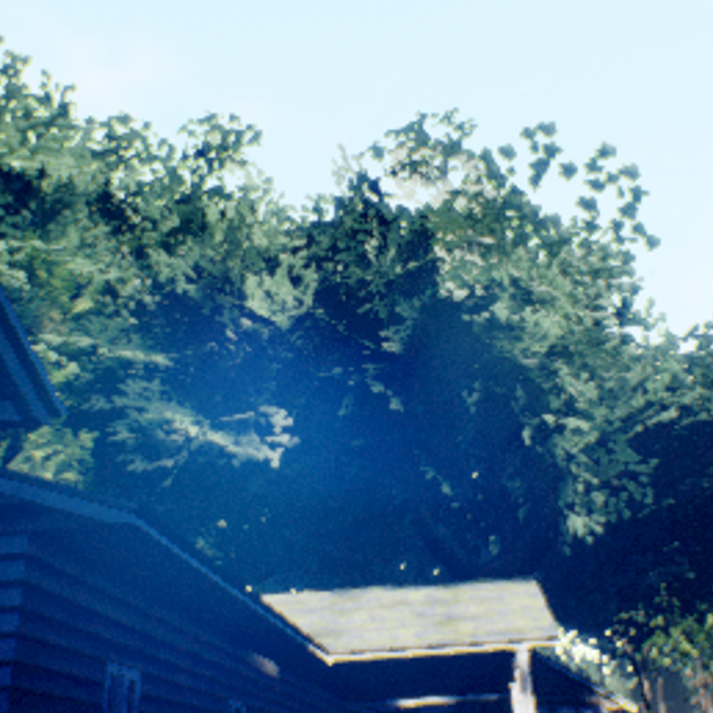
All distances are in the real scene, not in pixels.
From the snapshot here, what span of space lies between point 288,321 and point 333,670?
9.98 meters

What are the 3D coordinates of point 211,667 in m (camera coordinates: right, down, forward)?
(-2.22, 4.80, 13.78)

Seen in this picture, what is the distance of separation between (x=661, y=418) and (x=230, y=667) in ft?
46.0

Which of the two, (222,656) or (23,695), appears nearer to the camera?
(23,695)

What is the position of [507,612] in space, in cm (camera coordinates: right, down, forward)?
(321, 540, 1866)

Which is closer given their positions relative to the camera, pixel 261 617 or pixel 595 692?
pixel 261 617

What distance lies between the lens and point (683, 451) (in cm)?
2657

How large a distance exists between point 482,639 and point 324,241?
47.4 feet

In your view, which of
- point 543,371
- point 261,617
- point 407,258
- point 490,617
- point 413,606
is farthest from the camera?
point 407,258

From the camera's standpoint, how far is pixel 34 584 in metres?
8.57

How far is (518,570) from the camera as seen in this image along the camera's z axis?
26.9m

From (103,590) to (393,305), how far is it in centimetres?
1664

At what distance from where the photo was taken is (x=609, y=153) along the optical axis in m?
27.0

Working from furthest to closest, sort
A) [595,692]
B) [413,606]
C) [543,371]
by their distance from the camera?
[595,692] > [543,371] > [413,606]

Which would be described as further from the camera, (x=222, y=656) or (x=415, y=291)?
(x=415, y=291)

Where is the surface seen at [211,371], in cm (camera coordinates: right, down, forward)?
(-431, 45, 2665)

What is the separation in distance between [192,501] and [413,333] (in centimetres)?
1392

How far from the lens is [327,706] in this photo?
2322 centimetres

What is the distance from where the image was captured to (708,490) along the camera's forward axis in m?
24.6

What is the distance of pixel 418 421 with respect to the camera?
24237mm

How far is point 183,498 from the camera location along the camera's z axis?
3564 centimetres

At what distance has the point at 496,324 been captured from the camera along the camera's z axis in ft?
76.2

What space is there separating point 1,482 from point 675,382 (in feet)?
74.6
